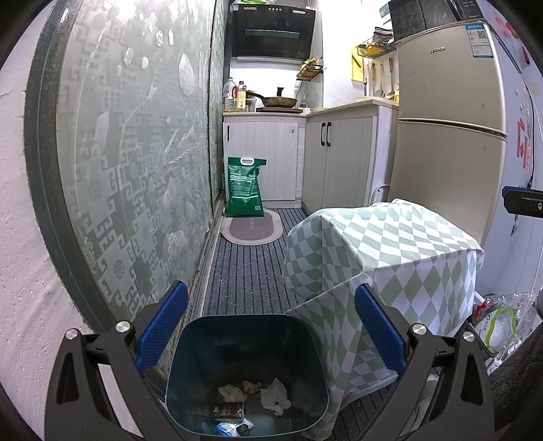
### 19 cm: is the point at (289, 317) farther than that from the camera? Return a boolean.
true

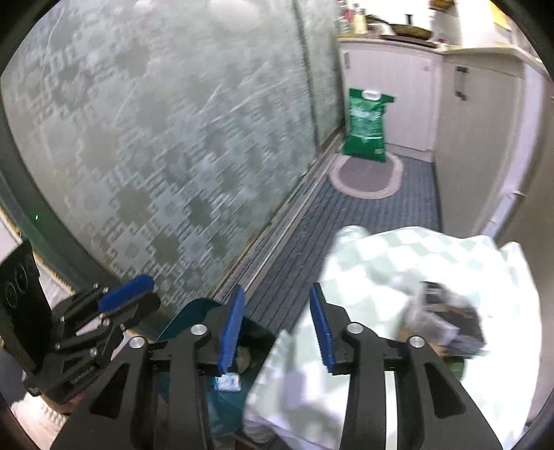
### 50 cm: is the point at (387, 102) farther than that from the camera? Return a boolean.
true

